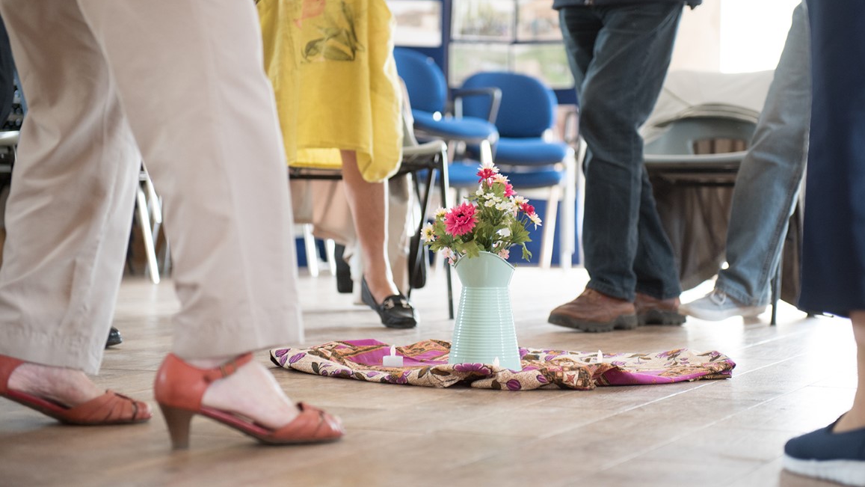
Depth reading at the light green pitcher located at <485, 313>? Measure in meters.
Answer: 2.76 m
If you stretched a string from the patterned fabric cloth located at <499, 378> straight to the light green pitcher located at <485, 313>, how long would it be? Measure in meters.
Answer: 0.16 m
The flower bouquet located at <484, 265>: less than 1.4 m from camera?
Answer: no
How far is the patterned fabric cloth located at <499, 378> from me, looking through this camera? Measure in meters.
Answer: 2.63 m
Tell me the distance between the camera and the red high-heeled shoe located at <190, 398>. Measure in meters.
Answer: 2.05 m
